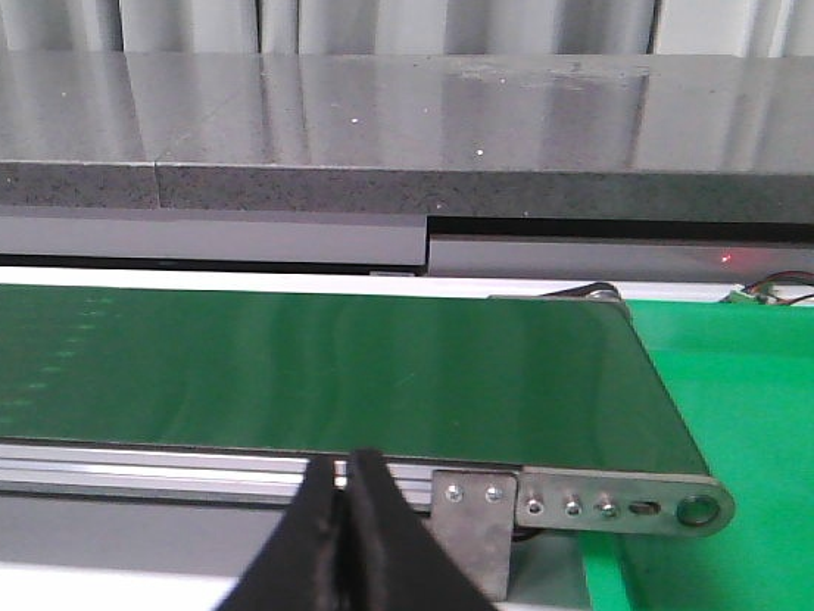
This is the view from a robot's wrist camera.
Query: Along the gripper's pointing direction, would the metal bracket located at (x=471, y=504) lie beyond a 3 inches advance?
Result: yes
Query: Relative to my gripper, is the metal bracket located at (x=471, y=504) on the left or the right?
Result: right
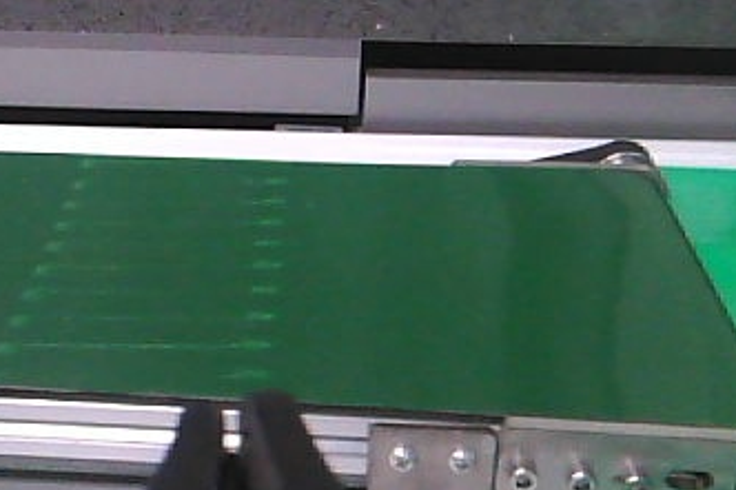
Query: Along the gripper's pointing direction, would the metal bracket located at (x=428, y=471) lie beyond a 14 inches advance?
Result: no
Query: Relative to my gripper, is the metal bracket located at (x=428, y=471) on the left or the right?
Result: right
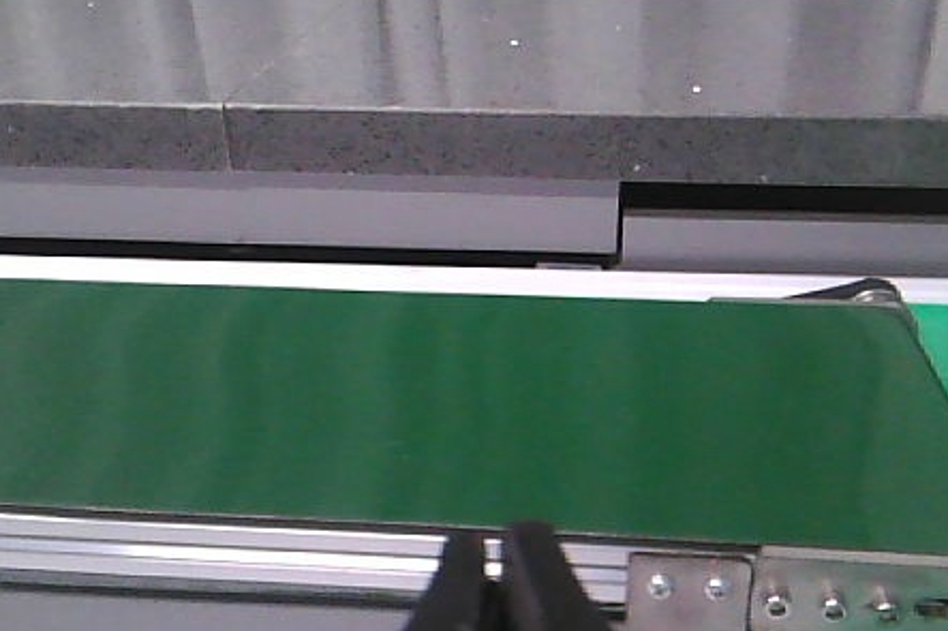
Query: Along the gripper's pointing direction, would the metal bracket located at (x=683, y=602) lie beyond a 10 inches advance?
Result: no
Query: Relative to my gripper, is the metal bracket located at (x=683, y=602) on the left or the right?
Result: right
